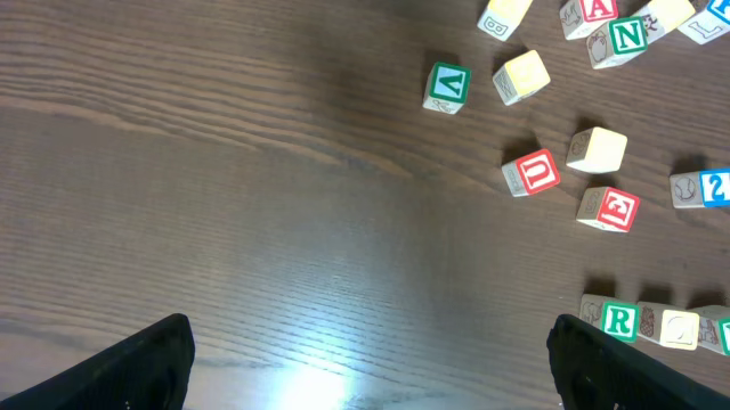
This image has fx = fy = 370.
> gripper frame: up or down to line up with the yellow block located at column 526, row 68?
up
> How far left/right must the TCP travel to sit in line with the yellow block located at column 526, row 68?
5.1 inches to the right
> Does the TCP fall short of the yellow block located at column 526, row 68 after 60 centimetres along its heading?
no
